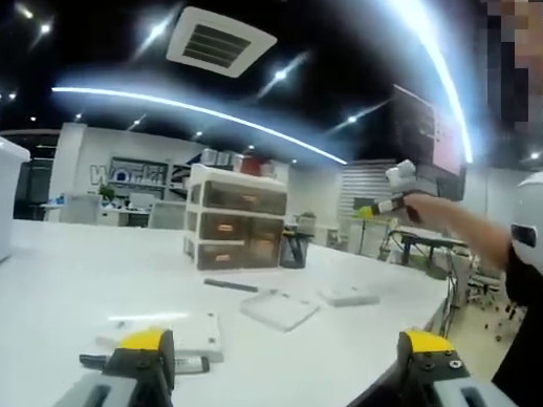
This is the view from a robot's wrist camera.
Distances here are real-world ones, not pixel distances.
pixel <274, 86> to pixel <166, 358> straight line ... 11.0 ft
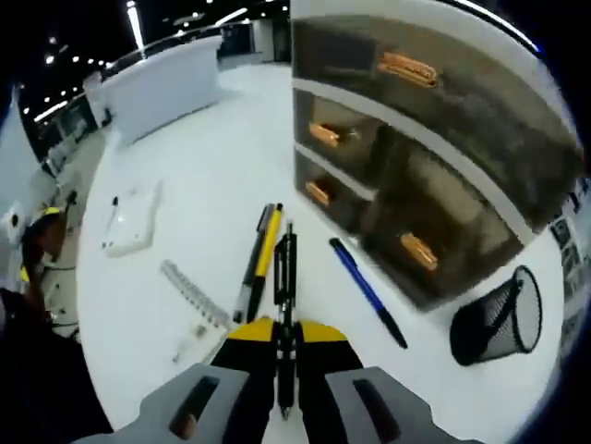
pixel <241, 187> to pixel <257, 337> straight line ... 0.7 ft
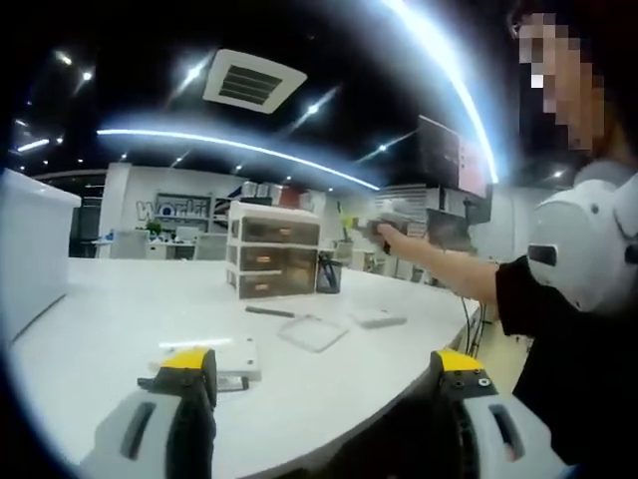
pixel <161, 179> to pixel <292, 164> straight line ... 11.2 ft
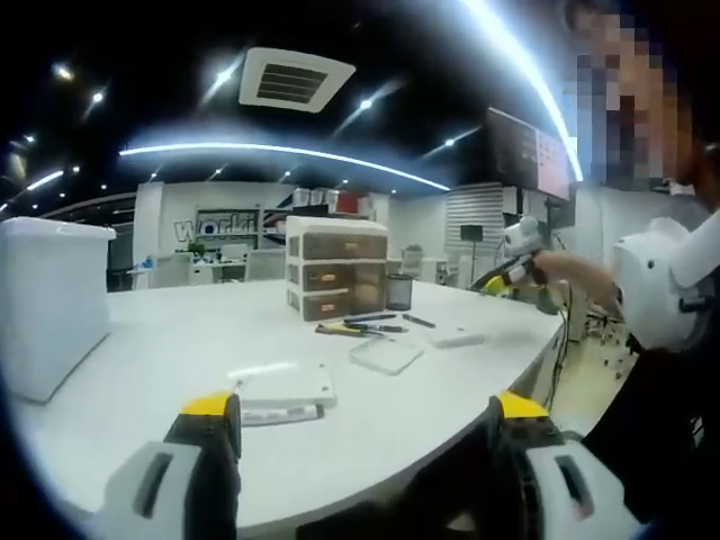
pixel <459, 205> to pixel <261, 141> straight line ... 13.3 ft
